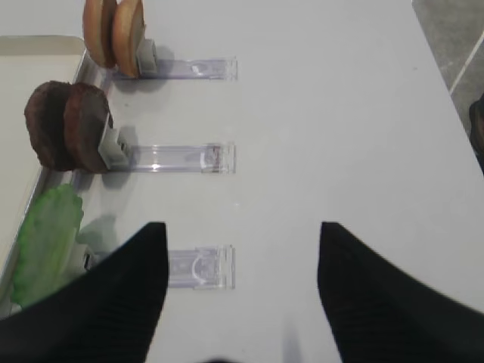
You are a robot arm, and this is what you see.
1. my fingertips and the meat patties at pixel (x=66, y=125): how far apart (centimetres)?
27.3 cm
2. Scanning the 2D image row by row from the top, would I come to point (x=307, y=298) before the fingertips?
no
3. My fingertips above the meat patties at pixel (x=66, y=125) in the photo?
no
